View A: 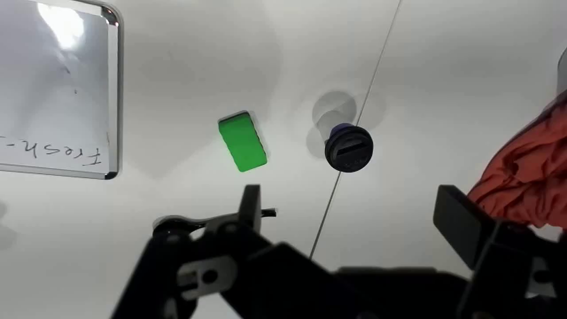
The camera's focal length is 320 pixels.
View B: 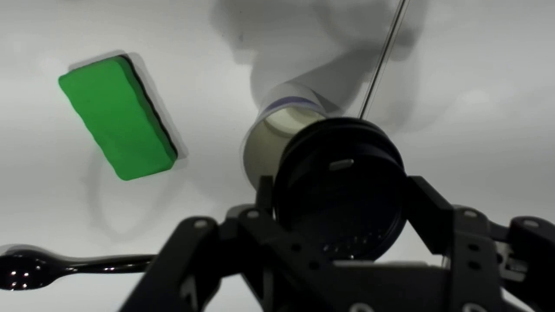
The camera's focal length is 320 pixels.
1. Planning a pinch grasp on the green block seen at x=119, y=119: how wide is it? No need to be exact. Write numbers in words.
six centimetres
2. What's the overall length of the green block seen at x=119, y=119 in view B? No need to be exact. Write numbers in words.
ten centimetres
